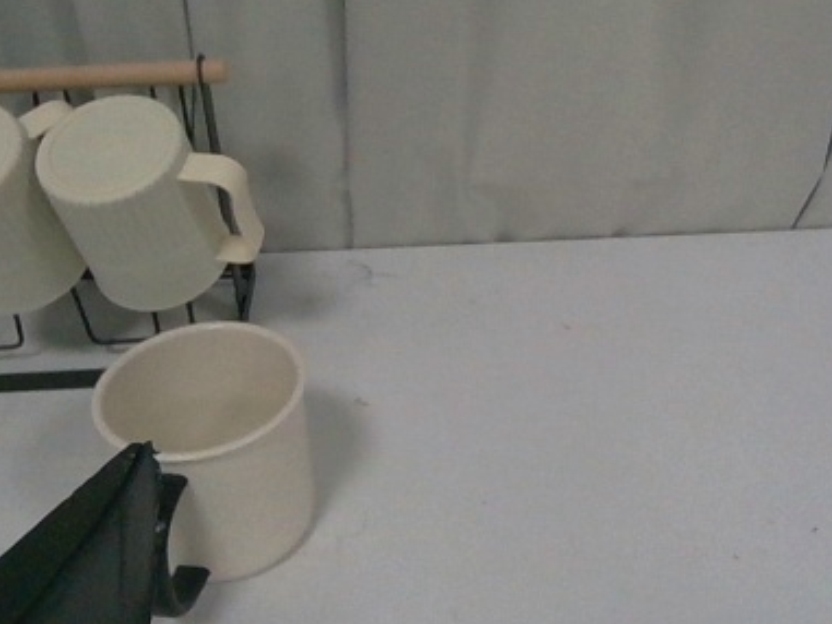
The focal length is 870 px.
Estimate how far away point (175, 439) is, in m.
0.44
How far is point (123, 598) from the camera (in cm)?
8.8
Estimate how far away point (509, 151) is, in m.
0.60
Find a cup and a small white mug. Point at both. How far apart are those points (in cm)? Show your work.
Cup: pixel (210, 393), depth ~ 44.6 cm
Small white mug: pixel (123, 175), depth ~ 42.4 cm
Gap in the image plane ~ 11.6 cm
Depth gap = 44.6 - 42.4 = 2.2 cm
Straight-line distance = sqrt(gap in the image plane**2 + depth gap**2) = sqrt(11.6**2 + 2.2**2) = 11.8 cm
